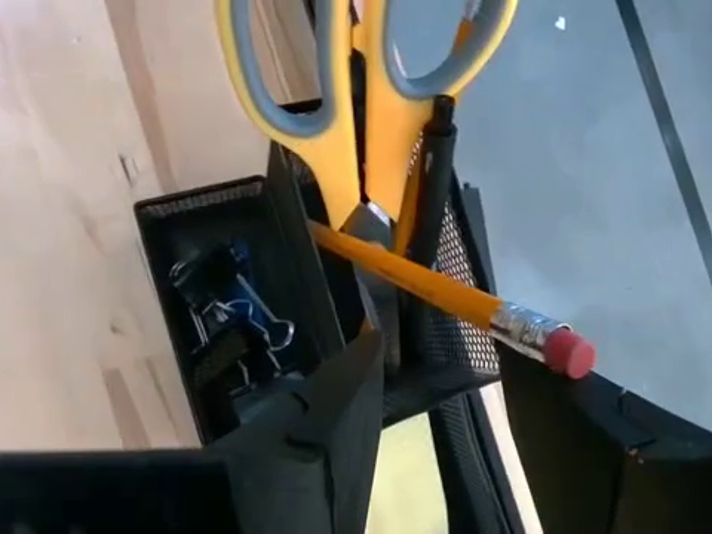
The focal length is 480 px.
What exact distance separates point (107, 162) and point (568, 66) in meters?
1.445

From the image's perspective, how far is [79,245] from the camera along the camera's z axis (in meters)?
0.224

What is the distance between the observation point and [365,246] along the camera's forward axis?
0.476ft

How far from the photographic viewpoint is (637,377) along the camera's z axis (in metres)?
1.222

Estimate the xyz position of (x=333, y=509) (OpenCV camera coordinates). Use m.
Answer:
(-0.003, 0.031, 0.061)

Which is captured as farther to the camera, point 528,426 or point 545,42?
point 545,42

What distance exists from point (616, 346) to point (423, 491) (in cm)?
119.8

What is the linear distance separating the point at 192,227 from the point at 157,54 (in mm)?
90

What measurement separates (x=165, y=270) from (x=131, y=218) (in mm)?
34

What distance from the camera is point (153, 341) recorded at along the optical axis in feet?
0.741

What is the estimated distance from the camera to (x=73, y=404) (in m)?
0.215

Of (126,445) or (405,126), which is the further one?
(126,445)

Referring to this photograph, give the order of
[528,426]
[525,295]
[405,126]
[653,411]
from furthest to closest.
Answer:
[525,295]
[405,126]
[528,426]
[653,411]

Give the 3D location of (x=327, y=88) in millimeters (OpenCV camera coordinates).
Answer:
(-8, -49, 134)

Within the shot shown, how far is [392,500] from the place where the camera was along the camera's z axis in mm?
226

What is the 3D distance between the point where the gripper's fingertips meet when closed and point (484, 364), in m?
0.056

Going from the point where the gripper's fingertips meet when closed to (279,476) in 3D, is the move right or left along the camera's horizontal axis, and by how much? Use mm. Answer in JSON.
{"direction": "left", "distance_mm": 28}

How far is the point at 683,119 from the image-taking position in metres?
1.421

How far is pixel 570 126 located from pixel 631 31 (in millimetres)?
439

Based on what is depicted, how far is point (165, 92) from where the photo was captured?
0.796 feet

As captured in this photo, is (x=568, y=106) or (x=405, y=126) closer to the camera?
(x=405, y=126)

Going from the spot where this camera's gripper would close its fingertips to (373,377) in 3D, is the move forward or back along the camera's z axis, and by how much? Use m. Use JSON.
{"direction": "back", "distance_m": 0.023}

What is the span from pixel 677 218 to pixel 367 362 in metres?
1.595

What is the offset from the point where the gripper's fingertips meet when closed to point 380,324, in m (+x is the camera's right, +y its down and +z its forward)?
(-0.012, 0.001, 0.063)

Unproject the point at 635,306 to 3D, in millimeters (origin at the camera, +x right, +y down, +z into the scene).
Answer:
(773, 108, 1260)

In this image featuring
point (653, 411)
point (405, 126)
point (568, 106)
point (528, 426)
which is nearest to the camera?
point (653, 411)

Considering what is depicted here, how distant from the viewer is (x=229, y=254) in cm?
22.5
